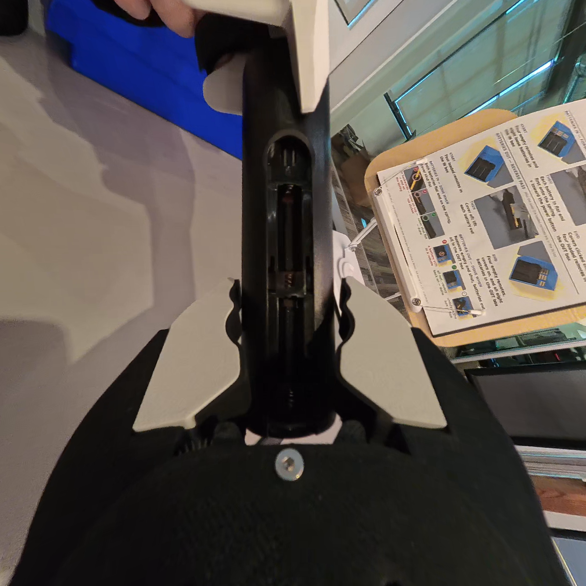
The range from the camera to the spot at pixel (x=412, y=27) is 238 centimeters.
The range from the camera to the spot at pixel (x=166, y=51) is 22 centimeters.
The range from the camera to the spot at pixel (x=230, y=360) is 8 centimeters.
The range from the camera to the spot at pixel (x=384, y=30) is 253 centimeters.
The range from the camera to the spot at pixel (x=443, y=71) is 338 centimeters.
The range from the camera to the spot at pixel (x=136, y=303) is 21 centimeters.
